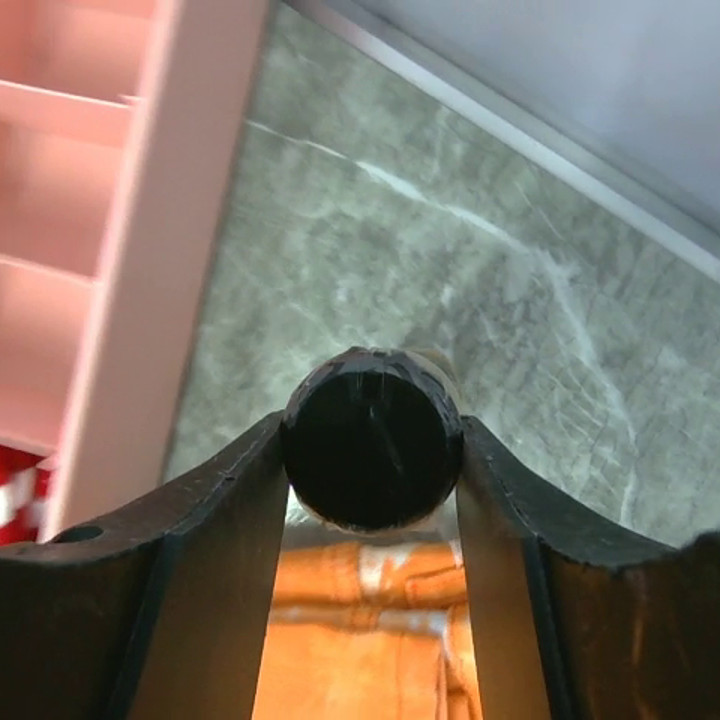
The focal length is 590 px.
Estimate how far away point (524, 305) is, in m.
0.25
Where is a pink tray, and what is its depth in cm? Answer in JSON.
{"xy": [153, 225], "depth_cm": 19.7}
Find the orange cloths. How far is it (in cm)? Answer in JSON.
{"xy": [351, 629], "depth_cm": 21.1}
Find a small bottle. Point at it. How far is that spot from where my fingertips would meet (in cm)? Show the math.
Where the fingertips would meet: pixel (370, 430), depth ≈ 14.9 cm
Small bottle: pixel (372, 432), depth ≈ 13.0 cm
Forward = object depth - fingertip depth = 13.0 - 14.9 = -1.9 cm
Right of the fingertips ≈ 0.1 cm
Down from the fingertips ≈ -0.2 cm
Straight-line distance = sqrt(forward^2 + right^2 + down^2) = sqrt((-1.9)^2 + 0.1^2 + (-0.2)^2) = 1.9 cm
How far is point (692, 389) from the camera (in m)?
0.24
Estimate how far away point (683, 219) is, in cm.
23.9
